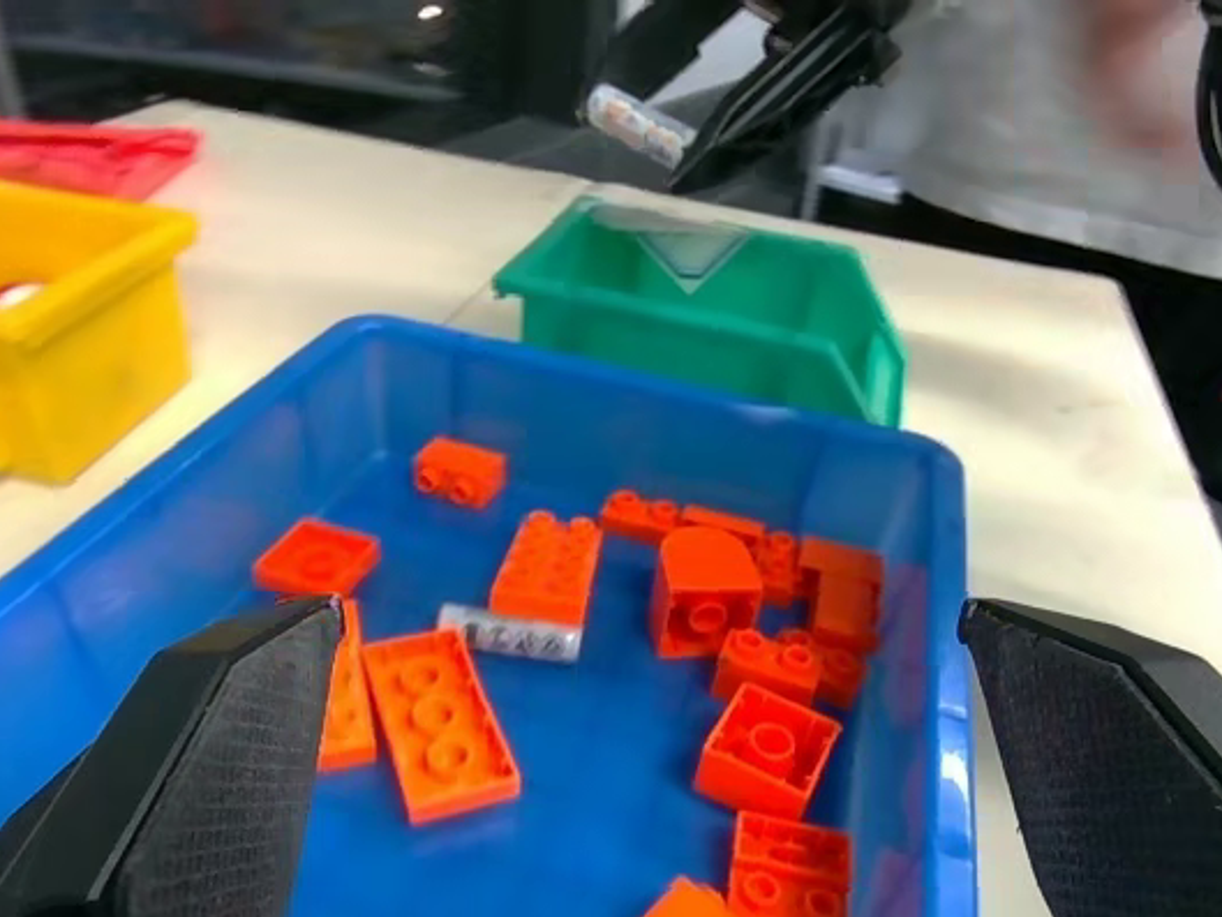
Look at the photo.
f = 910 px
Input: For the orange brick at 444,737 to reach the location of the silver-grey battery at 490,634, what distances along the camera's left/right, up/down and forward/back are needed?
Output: 10 mm to the right; 26 mm up; 36 mm forward
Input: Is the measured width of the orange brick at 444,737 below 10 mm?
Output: no
